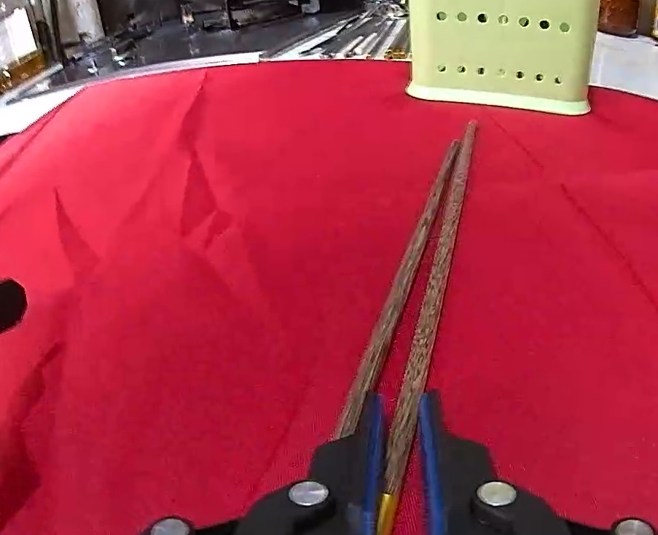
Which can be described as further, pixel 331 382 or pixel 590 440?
pixel 331 382

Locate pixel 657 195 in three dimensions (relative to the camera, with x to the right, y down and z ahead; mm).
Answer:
(178, -43, 196)

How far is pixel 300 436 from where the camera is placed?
0.130 metres

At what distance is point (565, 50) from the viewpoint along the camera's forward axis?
0.254 metres

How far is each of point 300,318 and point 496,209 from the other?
0.350ft

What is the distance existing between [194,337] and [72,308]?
3.10 inches

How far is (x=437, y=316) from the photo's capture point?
15.5 cm

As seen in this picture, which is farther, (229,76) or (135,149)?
(229,76)

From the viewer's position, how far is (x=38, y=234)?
0.256 metres

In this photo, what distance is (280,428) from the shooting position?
133 mm

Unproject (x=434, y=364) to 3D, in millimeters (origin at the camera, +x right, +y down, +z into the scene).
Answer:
(35, 32, 143)

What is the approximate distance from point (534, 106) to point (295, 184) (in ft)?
0.611

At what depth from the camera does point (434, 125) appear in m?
0.280

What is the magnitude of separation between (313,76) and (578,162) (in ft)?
0.825

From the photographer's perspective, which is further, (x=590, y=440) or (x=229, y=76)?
(x=229, y=76)

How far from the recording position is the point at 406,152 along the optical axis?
0.253m

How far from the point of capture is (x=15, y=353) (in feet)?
0.579
